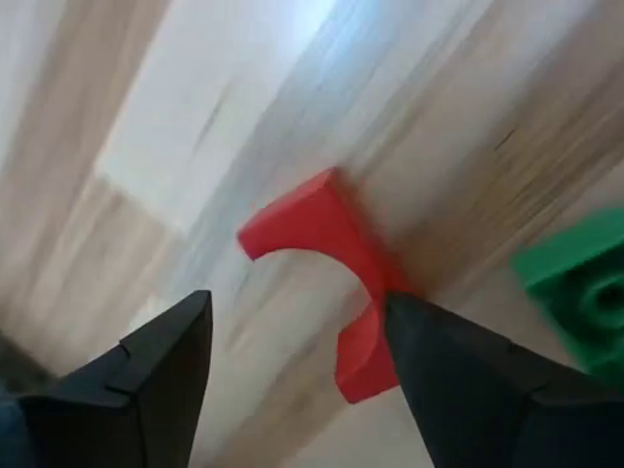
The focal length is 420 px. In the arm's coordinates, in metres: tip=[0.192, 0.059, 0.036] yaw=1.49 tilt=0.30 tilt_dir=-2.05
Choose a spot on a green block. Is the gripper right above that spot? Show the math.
Green block: at (594, 272)
Spot straight below the gripper: (318, 269)
Error right in the picture ≈ 0.070 m
Error up in the picture ≈ 0.013 m
Picture right, in the arm's axes = (cos(yaw), sin(yaw)) = (cos(1.49), sin(1.49)) = (0.081, 0.997)
Picture up, in the arm's axes = (-sin(yaw), cos(yaw)) = (-0.997, 0.081)
Move = error right × picture right + error up × picture up = 0.070 × (0.081, 0.997) + 0.013 × (-0.997, 0.081) = (-0.007, 0.071) m
Target = tip + move = (0.192, 0.059) + (-0.007, 0.071) = (0.185, 0.130) m
Distance to move = √((-0.007)² + 0.071²) = 0.071 m
Lined up (within 0.02 m)? 0.071 ≥ 0.02, so no
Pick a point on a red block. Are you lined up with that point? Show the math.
Red block: at (311, 220)
Spot straight below the gripper: (318, 269)
Error right in the picture ≈ -0.001 m
Error up in the picture ≈ 0.020 m
Picture right, in the arm's axes = (cos(yaw), sin(yaw)) = (cos(1.49), sin(1.49)) = (0.081, 0.997)
Picture up, in the arm's axes = (-sin(yaw), cos(yaw)) = (-0.997, 0.081)
Move = error right × picture right + error up × picture up = -0.001 × (0.081, 0.997) + 0.020 × (-0.997, 0.081) = (-0.020, 0.001) m
Target = tip + move = (0.192, 0.059) + (-0.020, 0.001) = (0.172, 0.060) m
Distance to move = √((-0.020)² + 0.001²) = 0.02002 m
Lined up (within 0.02 m)? 0.02002 ≥ 0.02, so no
